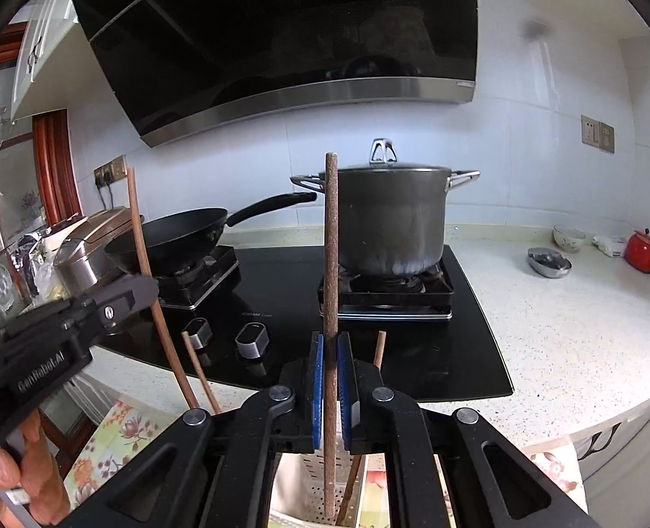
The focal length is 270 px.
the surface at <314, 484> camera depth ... 0.207 m.
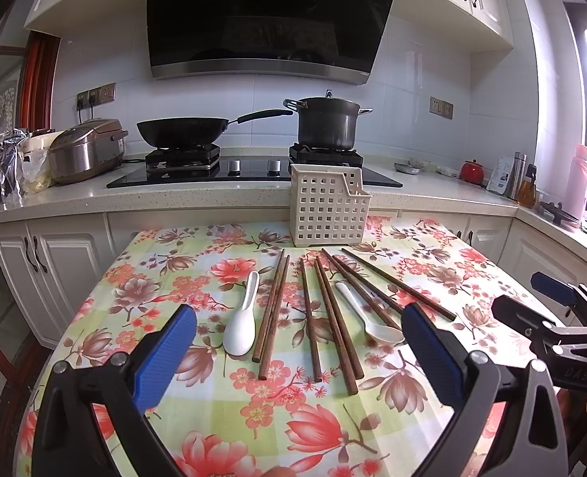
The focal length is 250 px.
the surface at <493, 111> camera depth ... 0.856 m.
